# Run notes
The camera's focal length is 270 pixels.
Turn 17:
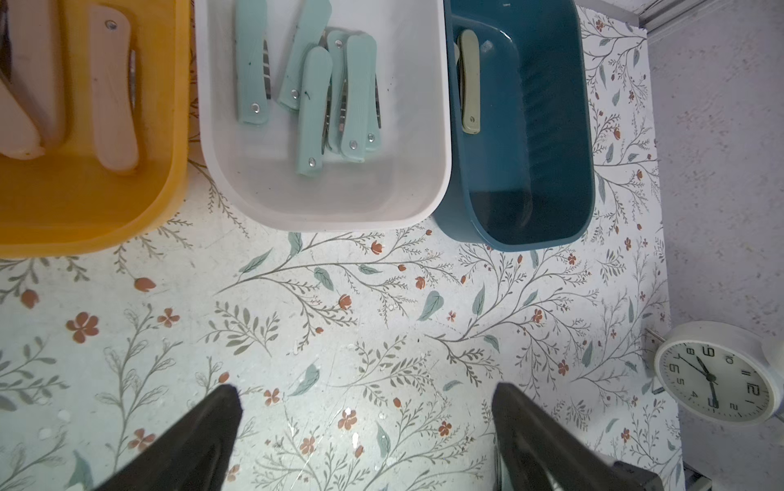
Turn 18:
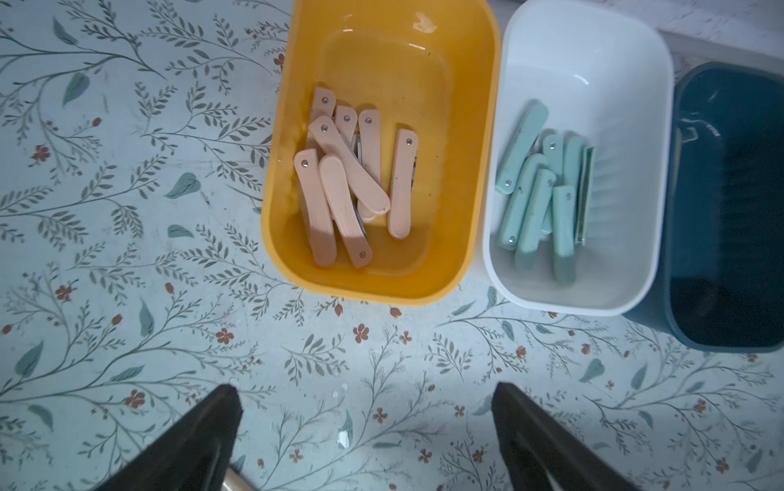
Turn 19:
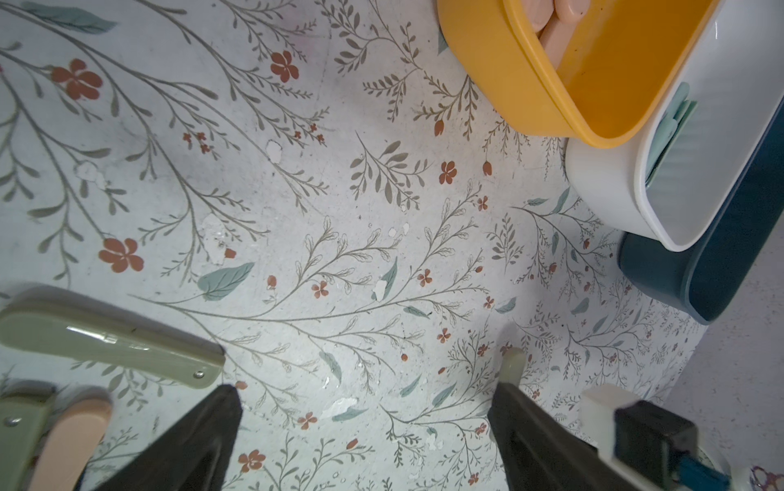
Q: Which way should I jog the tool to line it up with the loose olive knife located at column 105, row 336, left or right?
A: left
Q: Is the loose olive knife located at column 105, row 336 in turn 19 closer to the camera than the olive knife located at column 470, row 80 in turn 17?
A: yes
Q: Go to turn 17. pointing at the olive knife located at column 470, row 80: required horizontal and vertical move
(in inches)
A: right by 3.9 inches; up by 4.0 inches
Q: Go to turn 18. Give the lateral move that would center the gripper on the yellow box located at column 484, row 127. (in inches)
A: right by 3.5 inches
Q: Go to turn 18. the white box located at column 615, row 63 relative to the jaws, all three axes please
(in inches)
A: right by 9.3 inches; up by 4.5 inches; forward by 9.9 inches
